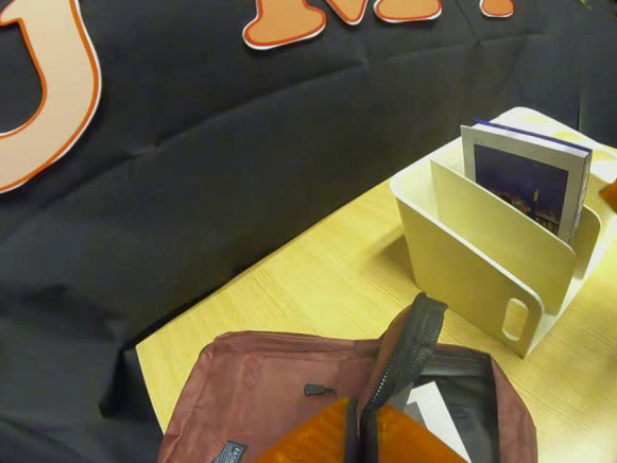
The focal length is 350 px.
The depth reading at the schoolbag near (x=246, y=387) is 32.9 centimeters.
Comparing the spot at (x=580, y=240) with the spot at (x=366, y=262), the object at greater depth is the spot at (x=366, y=262).
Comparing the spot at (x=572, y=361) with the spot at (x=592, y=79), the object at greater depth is the spot at (x=592, y=79).
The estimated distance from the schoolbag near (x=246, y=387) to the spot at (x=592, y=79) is 150.9 centimeters.
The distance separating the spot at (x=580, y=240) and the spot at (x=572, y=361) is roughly 18.3 centimeters.
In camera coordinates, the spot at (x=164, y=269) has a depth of 52.7 centimeters.
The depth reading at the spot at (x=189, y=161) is 44.3 centimeters.
